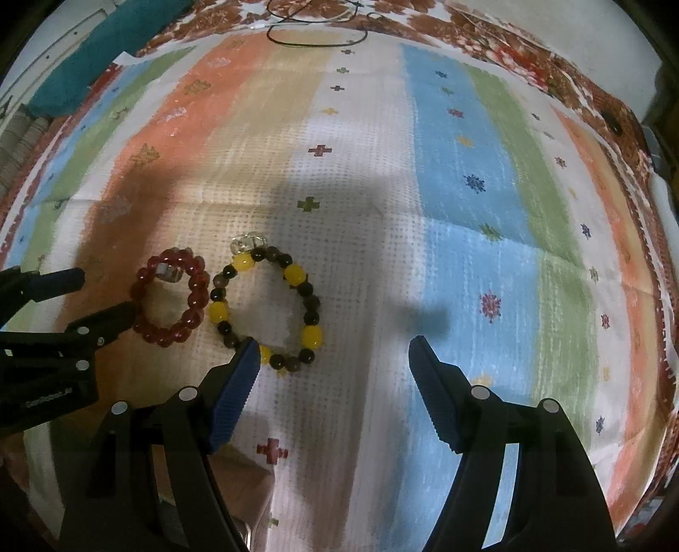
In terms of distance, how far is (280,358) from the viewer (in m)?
0.149

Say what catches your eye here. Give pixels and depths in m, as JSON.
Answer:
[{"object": "striped cloth", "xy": [467, 169], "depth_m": 0.209}]

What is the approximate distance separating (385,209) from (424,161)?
0.071m

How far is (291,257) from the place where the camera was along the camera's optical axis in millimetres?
168

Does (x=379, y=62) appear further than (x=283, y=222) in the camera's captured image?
Yes

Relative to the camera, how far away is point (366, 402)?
0.144 meters

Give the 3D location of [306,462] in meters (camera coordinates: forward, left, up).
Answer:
(0.129, 0.020, -0.113)

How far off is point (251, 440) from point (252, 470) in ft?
0.070

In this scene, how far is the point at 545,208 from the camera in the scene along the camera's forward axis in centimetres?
20.7

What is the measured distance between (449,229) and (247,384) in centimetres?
16.9

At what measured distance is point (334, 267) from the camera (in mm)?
170

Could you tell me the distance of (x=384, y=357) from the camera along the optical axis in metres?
0.153

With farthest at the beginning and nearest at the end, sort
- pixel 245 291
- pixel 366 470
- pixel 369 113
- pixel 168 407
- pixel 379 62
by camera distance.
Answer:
pixel 379 62, pixel 369 113, pixel 245 291, pixel 366 470, pixel 168 407

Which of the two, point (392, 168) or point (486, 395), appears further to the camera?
point (392, 168)

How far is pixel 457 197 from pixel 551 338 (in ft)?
0.485

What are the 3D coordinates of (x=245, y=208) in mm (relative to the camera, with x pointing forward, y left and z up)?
(181, 69, 52)

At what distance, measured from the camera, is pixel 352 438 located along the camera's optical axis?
13.5 centimetres

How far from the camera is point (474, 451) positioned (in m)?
0.052
